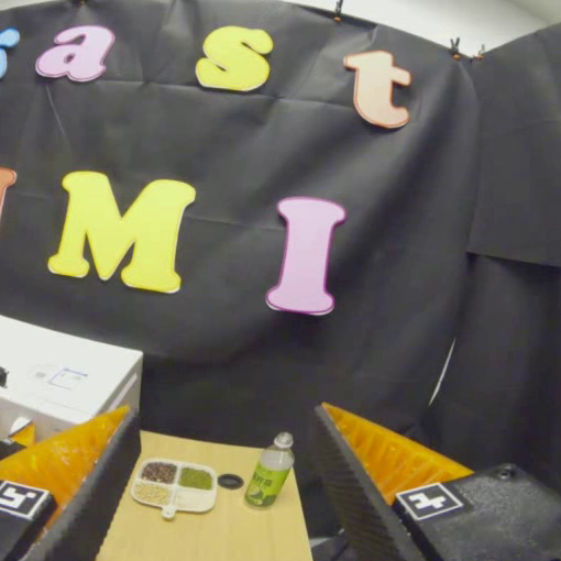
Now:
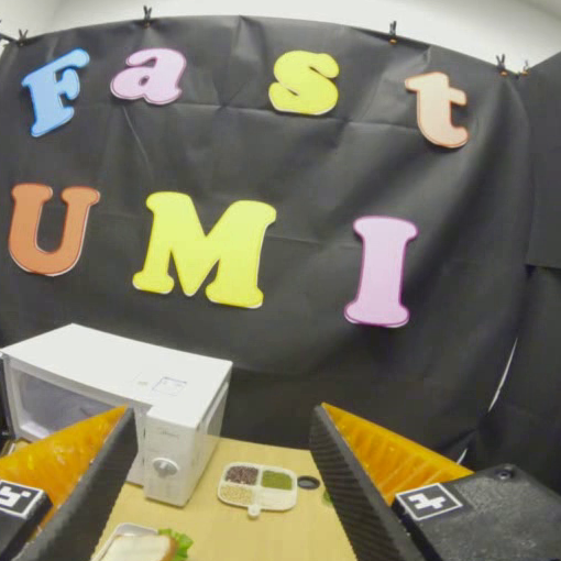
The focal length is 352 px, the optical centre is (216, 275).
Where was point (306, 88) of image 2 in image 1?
[236, 64]
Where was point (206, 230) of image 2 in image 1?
[122, 211]
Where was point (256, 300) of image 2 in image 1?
[173, 285]
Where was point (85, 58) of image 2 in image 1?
[15, 38]
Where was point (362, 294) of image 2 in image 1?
[285, 279]
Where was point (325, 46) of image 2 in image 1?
[261, 22]
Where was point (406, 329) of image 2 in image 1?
[332, 317]
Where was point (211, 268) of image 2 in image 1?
[127, 251]
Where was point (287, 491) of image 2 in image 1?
[206, 490]
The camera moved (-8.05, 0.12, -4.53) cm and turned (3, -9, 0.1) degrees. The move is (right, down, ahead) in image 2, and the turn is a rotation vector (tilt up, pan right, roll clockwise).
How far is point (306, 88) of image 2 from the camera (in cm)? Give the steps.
Match in image 1: (236, 64)
Lens distortion: too large to triangulate
Depth by eye ≈ 86.4 cm
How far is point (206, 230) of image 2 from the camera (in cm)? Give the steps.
Match in image 1: (122, 211)
Lens distortion: too large to triangulate
Depth by eye ≈ 95.2 cm
